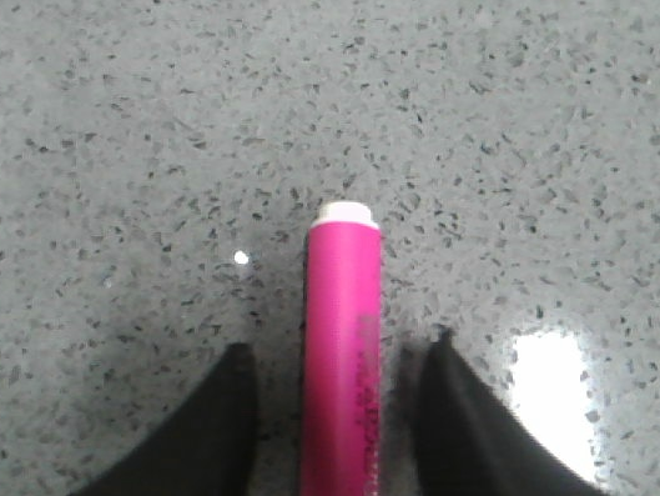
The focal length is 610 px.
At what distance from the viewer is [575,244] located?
136 mm

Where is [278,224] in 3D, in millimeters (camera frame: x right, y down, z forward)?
(-12, -6, 145)

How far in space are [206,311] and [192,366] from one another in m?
0.01

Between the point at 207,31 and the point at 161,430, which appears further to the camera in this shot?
the point at 207,31

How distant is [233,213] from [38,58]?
0.234 feet

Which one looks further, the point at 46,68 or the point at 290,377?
the point at 46,68

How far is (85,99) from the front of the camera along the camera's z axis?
0.16 meters

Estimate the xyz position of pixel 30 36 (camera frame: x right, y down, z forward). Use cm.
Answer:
(-8.1, -5.7, 16.6)

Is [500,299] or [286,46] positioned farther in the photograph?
[286,46]

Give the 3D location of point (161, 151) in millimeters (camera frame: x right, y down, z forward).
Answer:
(-42, -24, 153)

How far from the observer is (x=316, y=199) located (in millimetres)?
145

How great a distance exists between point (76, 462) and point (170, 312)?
0.118 ft

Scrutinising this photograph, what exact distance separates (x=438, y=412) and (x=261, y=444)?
1.94 inches

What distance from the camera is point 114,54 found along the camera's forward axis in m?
0.16

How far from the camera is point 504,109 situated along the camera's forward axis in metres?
0.15

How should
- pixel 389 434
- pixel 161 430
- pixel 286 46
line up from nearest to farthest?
pixel 161 430 < pixel 389 434 < pixel 286 46

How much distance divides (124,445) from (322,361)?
0.05m

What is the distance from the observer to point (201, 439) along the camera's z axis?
8.1 centimetres

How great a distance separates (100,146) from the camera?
0.510 ft

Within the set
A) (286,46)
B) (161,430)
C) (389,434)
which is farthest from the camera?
(286,46)

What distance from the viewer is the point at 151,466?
0.07 metres

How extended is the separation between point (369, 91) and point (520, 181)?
0.140 feet

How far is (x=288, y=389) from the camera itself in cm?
13.5
